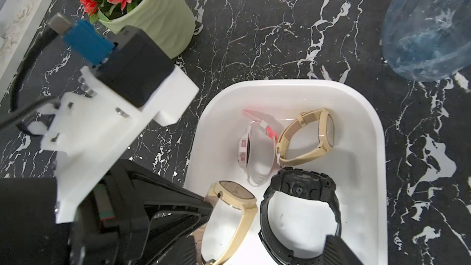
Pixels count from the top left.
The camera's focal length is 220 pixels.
> What distance along the pointing axis separates the jaws from the beige watch near 321,116? In inches, please. Round it. Leave out the unit.
6
> Is the black watch near 303,184 still farther away than 2 in along the line the tool tip is pointing? Answer yes or no.
yes
> how far sideways is the beige watch near 321,116 from the tool tip
In inches, please. Round it.
2 to the right
